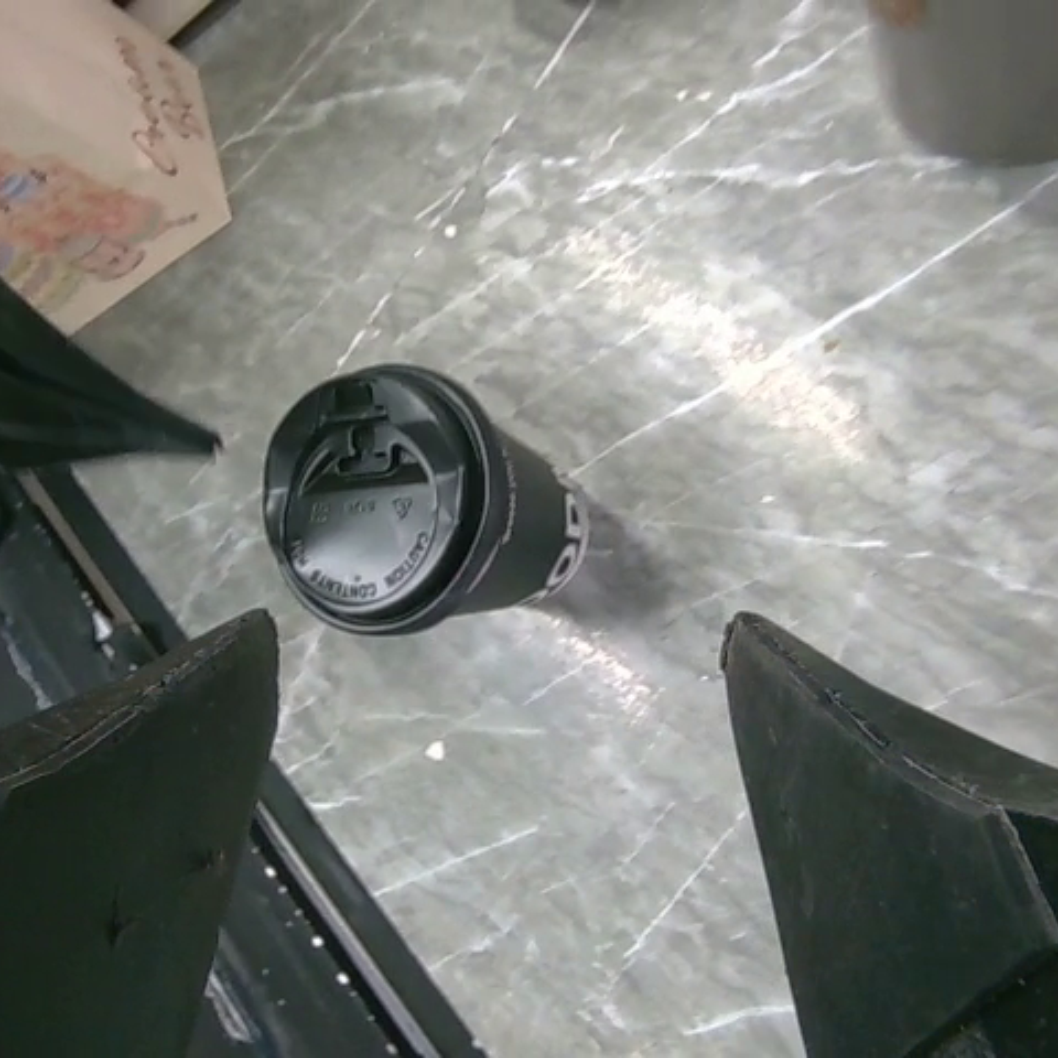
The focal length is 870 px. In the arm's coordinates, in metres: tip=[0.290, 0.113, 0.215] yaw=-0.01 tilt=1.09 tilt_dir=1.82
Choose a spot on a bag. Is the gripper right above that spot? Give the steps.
Bag: at (54, 120)
Spot straight below the gripper: (763, 646)
Offset right in the picture ≈ -0.293 m
Offset up in the picture ≈ 0.244 m
Picture right, in the arm's axes = (cos(yaw), sin(yaw)) = (cos(-0.01), sin(-0.01)) = (1.000, -0.010)
Picture up, in the arm's axes = (-sin(yaw), cos(yaw)) = (0.010, 1.000)
Move = offset right × picture right + offset up × picture up = -0.293 × (1.000, -0.010) + 0.244 × (0.010, 1.000) = (-0.291, 0.247) m
Goal = tip + move = (0.290, 0.113) + (-0.291, 0.247) = (-0.001, 0.360) m
Distance to move = √((-0.291)² + 0.247²) = 0.382 m
Lined up (within 0.02 m)? 0.382 ≥ 0.02, so no
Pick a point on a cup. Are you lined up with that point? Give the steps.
Cup: at (411, 516)
Spot straight below the gripper: (763, 646)
Offset right in the picture ≈ -0.080 m
Offset up in the picture ≈ 0.039 m
Picture right, in the arm's axes = (cos(yaw), sin(yaw)) = (cos(-0.01), sin(-0.01)) = (1.000, -0.010)
Picture up, in the arm's axes = (-sin(yaw), cos(yaw)) = (0.010, 1.000)
Move = offset right × picture right + offset up × picture up = -0.080 × (1.000, -0.010) + 0.039 × (0.010, 1.000) = (-0.080, 0.040) m
Goal = tip + move = (0.290, 0.113) + (-0.080, 0.040) = (0.210, 0.153) m
Distance to move = √((-0.080)² + 0.040²) = 0.089 m
Lined up (within 0.02 m)? 0.089 ≥ 0.02, so no
